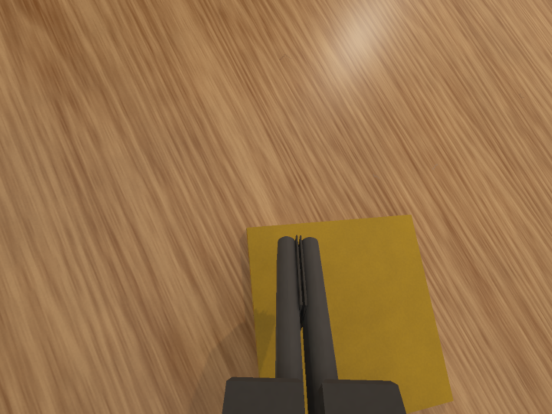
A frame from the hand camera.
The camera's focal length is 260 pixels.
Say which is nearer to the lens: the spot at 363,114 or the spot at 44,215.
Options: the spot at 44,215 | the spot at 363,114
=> the spot at 44,215
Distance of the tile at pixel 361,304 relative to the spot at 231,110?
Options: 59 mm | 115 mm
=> 115 mm
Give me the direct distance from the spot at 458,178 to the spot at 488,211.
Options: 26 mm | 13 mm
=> 26 mm
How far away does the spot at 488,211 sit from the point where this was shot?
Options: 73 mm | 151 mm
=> 151 mm
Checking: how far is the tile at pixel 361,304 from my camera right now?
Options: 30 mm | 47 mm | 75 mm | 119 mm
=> 119 mm
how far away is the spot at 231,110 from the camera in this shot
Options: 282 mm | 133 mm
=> 133 mm
